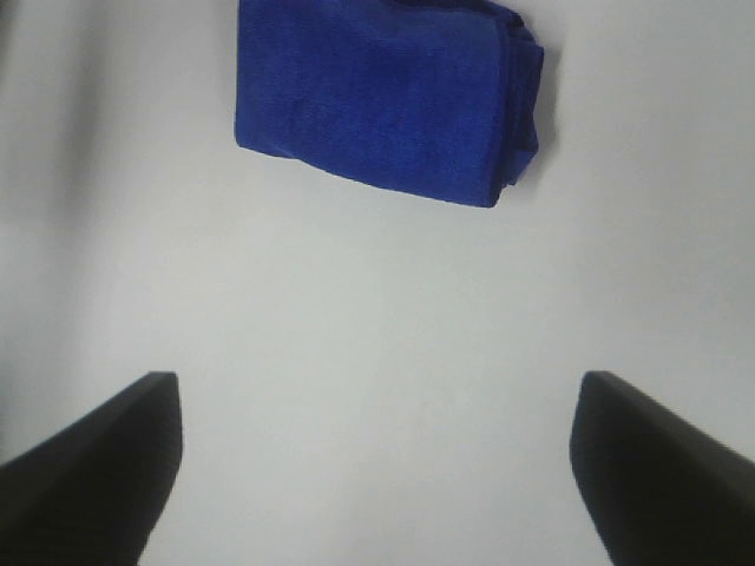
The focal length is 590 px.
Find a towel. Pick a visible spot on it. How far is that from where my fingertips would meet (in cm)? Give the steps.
Where the fingertips would meet: at (378, 416), depth ~ 12.0 cm
Towel: at (396, 94), depth ~ 28.0 cm
Ahead = object depth - fingertip depth = 28.0 - 12.0 = 16.0 cm
Right of the fingertips ~ 0.9 cm
Down from the fingertips ~ -11.1 cm
Total distance = sqrt(ahead**2 + right**2 + down**2) = sqrt(16.0**2 + 0.9**2 + (-11.1)**2) = 19.5 cm
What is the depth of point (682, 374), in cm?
30.2
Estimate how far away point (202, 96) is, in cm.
38.6
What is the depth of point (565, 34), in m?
0.303
